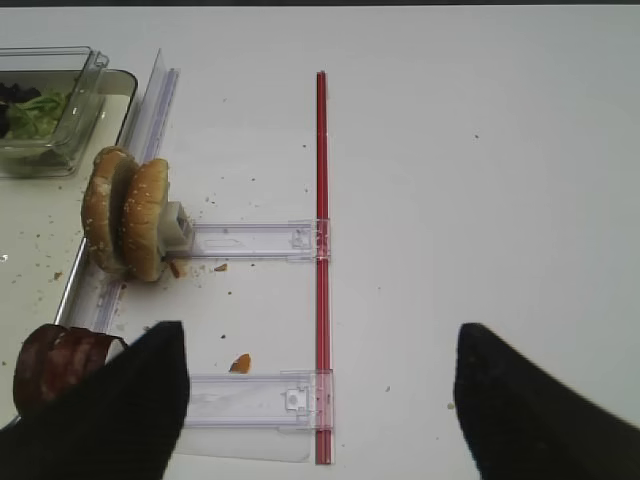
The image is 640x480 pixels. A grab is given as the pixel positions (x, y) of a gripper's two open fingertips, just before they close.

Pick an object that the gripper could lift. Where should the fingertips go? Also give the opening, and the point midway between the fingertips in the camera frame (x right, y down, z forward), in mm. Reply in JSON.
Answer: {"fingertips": [[75, 244], [171, 163]], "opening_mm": 90, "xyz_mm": [-141, -17, 353]}

